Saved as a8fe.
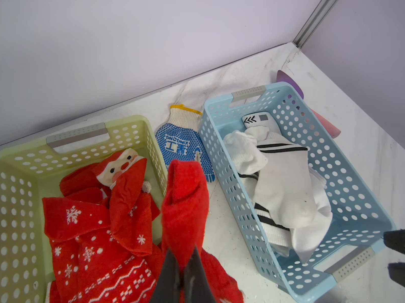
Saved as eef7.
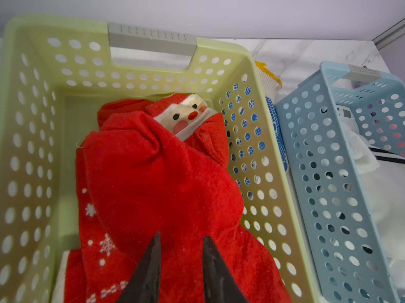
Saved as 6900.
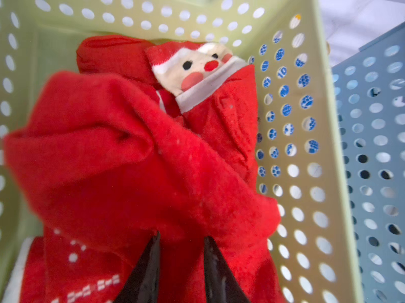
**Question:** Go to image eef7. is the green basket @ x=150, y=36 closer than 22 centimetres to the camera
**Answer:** Yes.

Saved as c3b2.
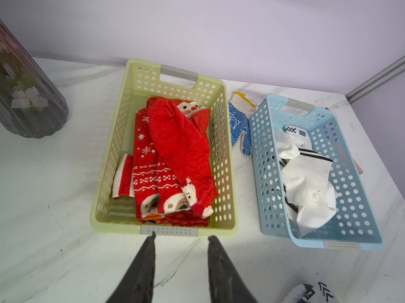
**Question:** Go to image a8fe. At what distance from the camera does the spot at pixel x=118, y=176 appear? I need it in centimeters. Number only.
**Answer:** 27.0

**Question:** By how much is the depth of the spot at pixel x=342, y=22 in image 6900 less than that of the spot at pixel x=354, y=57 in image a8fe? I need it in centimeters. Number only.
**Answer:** 27.3

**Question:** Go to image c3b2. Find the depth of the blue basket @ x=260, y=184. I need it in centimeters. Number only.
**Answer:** 38.9

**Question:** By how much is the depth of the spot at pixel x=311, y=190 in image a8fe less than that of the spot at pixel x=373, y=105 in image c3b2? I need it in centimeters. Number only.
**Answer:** 40.6

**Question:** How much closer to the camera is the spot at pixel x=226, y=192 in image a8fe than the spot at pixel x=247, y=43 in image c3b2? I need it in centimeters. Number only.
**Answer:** 13.3

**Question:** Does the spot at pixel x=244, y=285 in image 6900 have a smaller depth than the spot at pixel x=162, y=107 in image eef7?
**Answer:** Yes.

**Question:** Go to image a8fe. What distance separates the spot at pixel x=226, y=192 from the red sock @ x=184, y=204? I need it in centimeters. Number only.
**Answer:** 24.7

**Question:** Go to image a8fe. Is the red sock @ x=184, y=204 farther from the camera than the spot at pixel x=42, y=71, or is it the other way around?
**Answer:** spot at pixel x=42, y=71

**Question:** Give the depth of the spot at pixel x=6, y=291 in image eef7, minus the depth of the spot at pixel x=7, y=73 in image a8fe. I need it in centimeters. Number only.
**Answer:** -13.0

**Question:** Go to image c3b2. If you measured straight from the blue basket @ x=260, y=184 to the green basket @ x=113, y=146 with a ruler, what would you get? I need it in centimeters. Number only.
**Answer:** 30.5

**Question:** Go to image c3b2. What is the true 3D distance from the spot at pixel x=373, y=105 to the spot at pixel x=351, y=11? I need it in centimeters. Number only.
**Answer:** 40.1

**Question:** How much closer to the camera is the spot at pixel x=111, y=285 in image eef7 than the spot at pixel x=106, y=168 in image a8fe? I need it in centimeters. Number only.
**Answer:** 14.9

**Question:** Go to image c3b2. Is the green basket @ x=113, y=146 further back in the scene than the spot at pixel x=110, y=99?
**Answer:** No.

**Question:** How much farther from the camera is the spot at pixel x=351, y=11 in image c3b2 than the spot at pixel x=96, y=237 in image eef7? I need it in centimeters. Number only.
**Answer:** 30.7

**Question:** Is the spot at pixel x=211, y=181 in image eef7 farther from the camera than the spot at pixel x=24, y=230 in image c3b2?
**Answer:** No.

